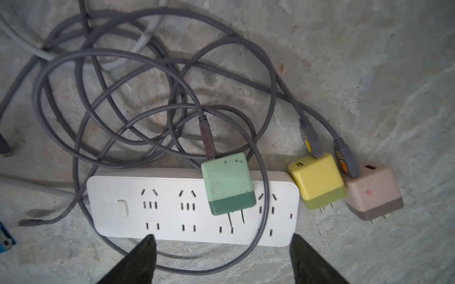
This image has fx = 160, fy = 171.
What would you say the width of the green charger is, in centimeters?
=> 4.1 cm.
Estimate the real-world distance between the green charger at [229, 188] and the small plug at [310, 137]. Use centimeters.
=> 9.6 cm.
